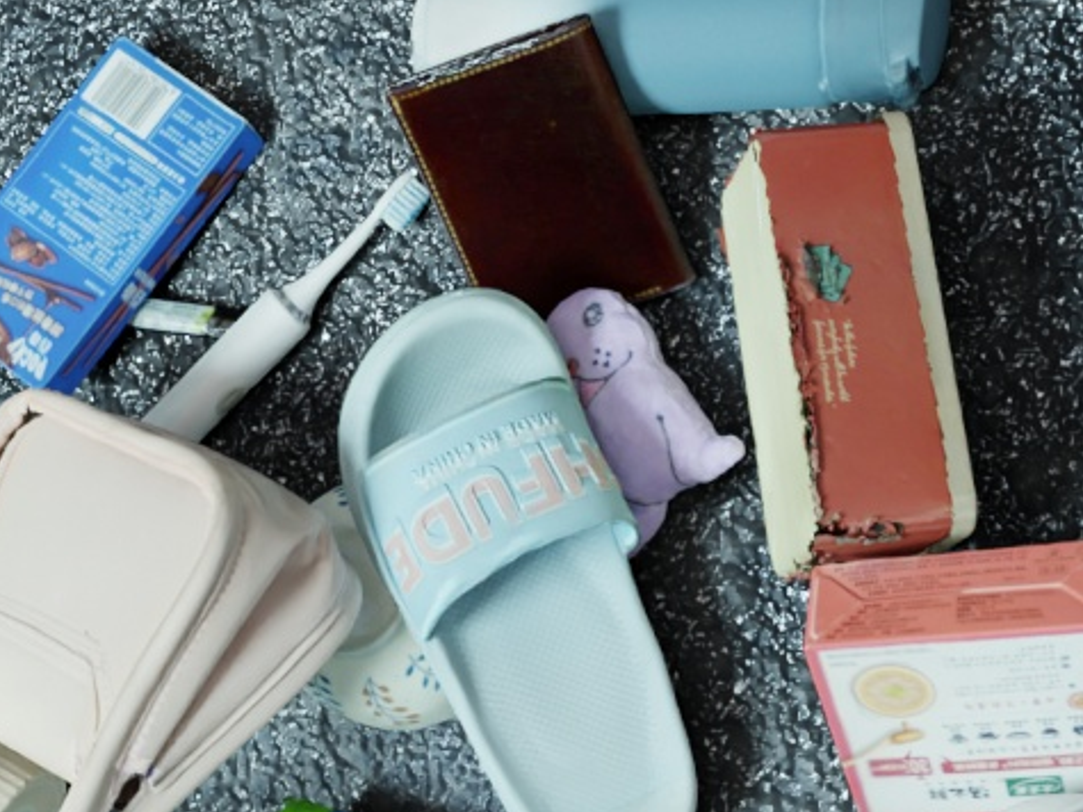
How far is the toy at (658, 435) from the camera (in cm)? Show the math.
Edge pixels: (568, 295), (656, 534)
True size ≈ 10.7 cm
Size in the image = √((656 − 568)² + (534 − 295)²) = 255 px
Focal length ≈ 2090 px
Distance from the camera = focal length × true size ÷ size in the image = 2090 × 10.7 ÷ 255 = 87.7 cm
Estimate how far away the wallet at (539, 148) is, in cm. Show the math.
Edge pixels: (527, 34), (635, 299)
True size ≈ 12.0 cm
Size in the image = √((635 − 527)² + (299 − 34)²) = 286 px
Distance from the camera = focal length × true size ÷ size in the image = 2090 × 12.0 ÷ 286 = 87.7 cm
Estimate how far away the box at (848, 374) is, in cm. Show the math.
Edge pixels: (813, 126), (878, 555)
True size ≈ 16.9 cm
Size in the image = √((878 − 813)² + (555 − 126)²) = 434 px
Distance from the camera = focal length × true size ÷ size in the image = 2090 × 16.9 ÷ 434 = 81.4 cm
